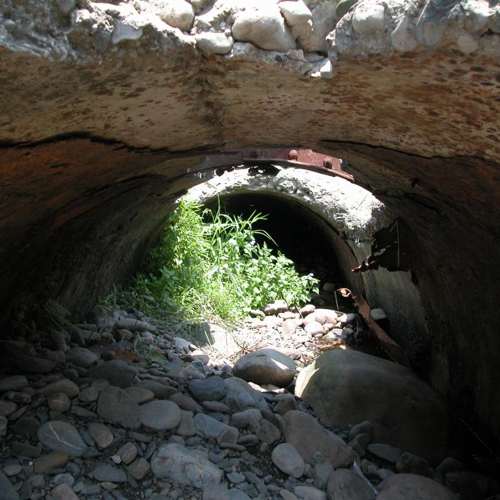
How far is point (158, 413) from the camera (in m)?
3.061
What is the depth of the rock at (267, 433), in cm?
320.3
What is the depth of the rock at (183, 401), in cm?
330.7
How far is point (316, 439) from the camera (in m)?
3.170
